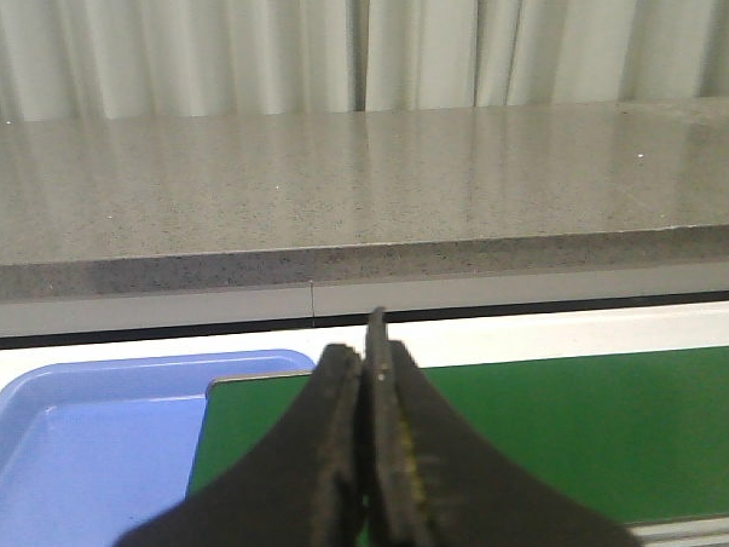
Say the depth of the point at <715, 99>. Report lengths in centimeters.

Along the camera's viewing axis, the point at <715, 99> is 111.8cm out.

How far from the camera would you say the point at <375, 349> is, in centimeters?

The distance from the camera to the point at <375, 349> is 11.4cm.

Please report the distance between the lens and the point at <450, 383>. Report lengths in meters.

The distance between the lens and the point at <450, 383> is 0.446m.

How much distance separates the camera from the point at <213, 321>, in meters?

The distance between the lens and the point at <213, 321> is 0.633m.

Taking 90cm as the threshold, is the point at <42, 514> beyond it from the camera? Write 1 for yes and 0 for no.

0

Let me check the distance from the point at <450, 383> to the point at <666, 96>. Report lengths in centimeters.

distance from the point at <450, 383> to the point at <666, 96> is roughly 109.9cm

